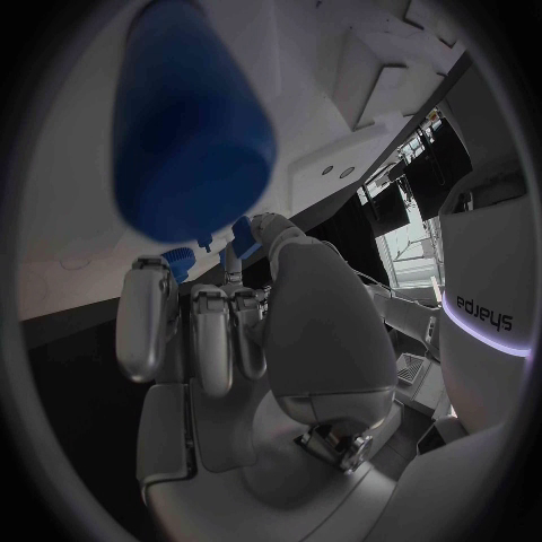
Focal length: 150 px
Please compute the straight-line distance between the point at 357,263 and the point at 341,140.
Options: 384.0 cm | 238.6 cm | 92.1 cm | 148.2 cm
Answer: 148.2 cm
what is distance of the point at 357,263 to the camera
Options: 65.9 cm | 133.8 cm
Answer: 133.8 cm
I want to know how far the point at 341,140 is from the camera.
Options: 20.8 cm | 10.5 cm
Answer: 10.5 cm
